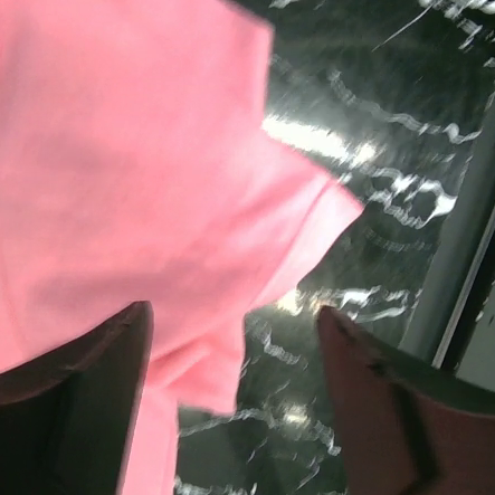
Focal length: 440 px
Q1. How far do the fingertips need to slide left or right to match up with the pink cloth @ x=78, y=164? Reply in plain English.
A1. About 69 millimetres to the left, I think.

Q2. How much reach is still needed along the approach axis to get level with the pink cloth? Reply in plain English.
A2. 72 millimetres along the approach axis.

